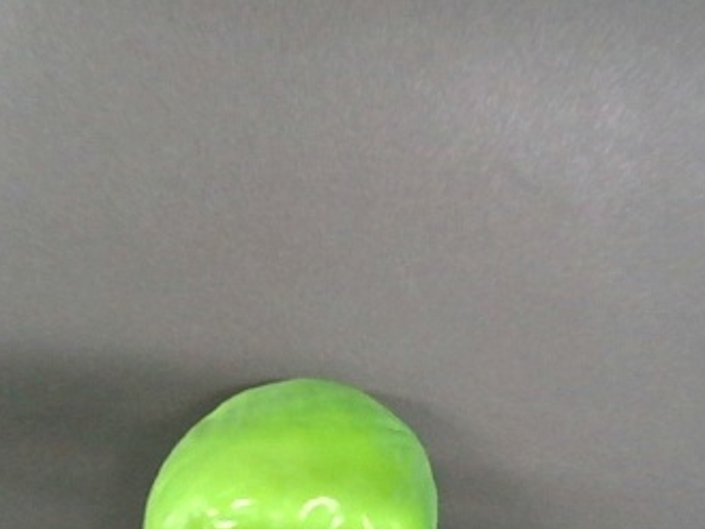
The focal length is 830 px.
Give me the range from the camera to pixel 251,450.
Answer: 7.2 inches
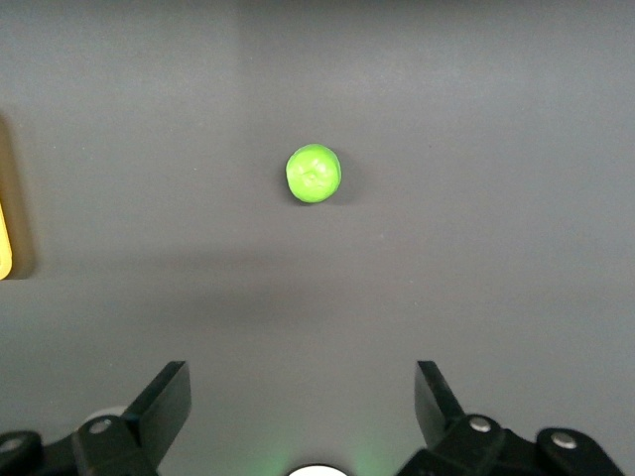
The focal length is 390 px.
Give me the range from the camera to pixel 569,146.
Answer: 21.3 inches
